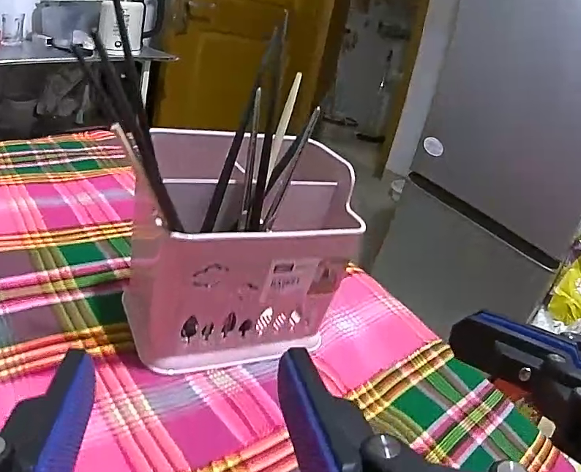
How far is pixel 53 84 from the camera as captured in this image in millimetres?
1403

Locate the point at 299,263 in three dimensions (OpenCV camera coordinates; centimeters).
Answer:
(0.6, 1.8, 29.5)

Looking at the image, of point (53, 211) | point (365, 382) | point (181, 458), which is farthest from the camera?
point (53, 211)

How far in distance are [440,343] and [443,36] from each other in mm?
2792

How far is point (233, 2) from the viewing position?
157.4 cm

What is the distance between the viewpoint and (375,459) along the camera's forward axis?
78 mm

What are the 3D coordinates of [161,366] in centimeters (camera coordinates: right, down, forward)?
(-8.6, 8.9, 28.9)

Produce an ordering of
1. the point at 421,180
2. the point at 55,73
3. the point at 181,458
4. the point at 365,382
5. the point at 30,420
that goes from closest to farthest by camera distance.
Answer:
the point at 30,420 < the point at 181,458 < the point at 365,382 < the point at 421,180 < the point at 55,73

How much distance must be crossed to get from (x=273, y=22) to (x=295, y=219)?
5.567 feet

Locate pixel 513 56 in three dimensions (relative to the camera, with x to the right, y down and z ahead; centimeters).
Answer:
(56.3, -41.9, 93.7)

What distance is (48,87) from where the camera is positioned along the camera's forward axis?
4.564ft

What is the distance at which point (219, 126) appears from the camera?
1834mm

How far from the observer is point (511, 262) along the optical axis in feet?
3.392

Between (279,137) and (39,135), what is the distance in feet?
4.700

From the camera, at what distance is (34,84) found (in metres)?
1.393

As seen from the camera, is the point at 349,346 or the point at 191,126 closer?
the point at 349,346

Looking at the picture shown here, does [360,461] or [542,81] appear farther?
[542,81]

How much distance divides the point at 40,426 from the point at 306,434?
0.058 meters

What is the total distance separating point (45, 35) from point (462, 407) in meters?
1.645

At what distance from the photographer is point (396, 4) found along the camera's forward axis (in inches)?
140.64

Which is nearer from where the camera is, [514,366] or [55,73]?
[514,366]

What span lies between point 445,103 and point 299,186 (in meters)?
0.922

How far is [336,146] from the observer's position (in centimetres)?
360.2
